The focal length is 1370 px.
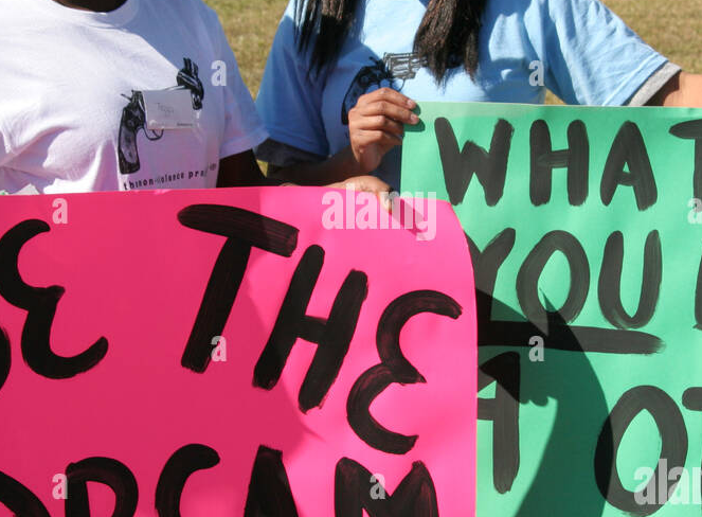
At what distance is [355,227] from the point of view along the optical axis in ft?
7.32

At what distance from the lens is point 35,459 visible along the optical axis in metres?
2.17

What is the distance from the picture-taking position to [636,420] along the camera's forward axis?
240 centimetres

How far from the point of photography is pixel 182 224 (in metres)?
2.20

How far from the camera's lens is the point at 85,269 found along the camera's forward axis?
2.18m

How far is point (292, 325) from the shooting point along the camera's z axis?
2.23 m

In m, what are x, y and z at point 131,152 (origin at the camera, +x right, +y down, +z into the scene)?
(-0.36, -0.17, 2.27)

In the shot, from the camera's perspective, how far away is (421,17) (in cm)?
250

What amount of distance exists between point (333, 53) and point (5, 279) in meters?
0.76

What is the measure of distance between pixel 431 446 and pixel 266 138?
2.33ft

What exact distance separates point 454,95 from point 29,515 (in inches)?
40.3

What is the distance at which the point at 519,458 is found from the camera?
2415mm

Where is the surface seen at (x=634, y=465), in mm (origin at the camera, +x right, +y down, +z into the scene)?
(497, 362, 2396)

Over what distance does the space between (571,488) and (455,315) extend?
433 millimetres

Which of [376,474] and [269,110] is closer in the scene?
[376,474]

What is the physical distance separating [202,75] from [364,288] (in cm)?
48

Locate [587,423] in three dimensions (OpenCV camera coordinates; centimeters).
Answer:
(41, 29, 240)

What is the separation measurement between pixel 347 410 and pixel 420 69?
657mm

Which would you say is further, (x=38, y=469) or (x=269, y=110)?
(x=269, y=110)

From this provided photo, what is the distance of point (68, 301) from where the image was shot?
7.17 ft
